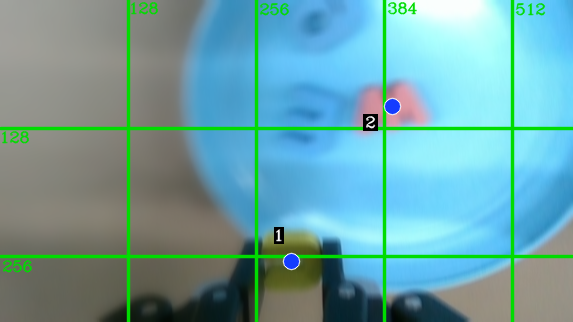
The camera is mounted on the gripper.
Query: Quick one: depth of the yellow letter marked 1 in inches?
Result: Close to 5.8 inches.
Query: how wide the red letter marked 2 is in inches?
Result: Somewhere near 0.9 inches.
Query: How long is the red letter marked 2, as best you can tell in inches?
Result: Estimated 1.2 inches.
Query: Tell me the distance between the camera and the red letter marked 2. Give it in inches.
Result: That's 7.4 inches.
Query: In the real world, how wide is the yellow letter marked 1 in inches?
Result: The yellow letter marked 1: about 0.9 inches.
